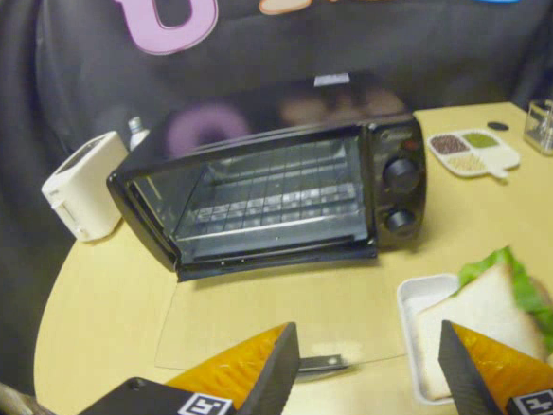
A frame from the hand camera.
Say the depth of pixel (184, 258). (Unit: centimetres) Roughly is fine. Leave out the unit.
41

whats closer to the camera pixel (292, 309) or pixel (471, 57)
pixel (292, 309)

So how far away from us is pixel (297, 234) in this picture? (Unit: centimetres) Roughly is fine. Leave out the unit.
39

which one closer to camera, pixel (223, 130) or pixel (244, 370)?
pixel (244, 370)

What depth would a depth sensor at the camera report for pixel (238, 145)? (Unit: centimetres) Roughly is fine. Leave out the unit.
28

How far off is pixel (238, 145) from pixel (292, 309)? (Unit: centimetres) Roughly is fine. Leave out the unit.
22

